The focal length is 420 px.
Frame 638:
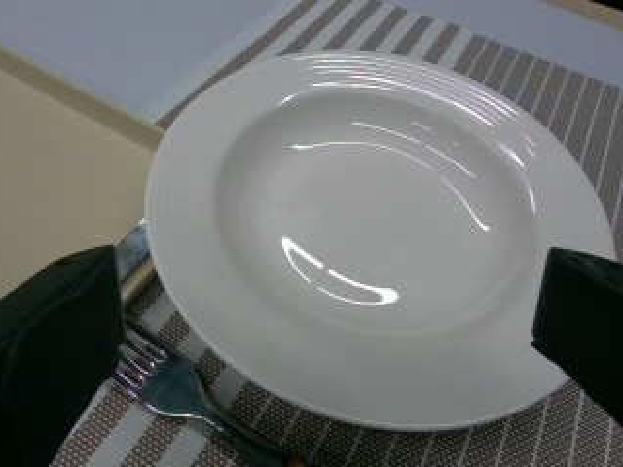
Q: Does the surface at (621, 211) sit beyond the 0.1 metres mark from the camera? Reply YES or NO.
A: YES
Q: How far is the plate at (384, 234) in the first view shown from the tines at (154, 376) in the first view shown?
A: 0.126 metres
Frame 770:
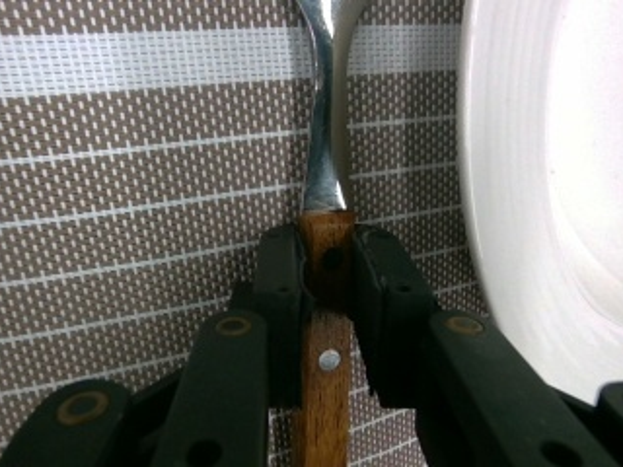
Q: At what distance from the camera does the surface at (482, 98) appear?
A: 0.076 metres
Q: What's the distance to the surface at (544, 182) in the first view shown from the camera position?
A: 0.214 metres
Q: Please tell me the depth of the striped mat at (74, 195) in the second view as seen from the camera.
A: 0.084 metres
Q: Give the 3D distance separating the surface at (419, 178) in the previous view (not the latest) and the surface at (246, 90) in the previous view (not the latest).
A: 0.107 metres
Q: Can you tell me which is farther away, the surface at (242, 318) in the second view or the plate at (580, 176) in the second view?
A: The plate at (580, 176) in the second view
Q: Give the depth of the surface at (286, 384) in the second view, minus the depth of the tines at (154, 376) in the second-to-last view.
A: -0.096 metres
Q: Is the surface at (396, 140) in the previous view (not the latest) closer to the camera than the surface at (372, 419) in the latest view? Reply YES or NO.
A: NO
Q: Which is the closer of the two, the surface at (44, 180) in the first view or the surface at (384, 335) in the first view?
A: The surface at (384, 335) in the first view
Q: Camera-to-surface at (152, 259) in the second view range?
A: 0.093 metres
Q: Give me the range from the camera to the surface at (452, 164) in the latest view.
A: 0.117 metres
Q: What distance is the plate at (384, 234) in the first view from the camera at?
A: 0.217 metres
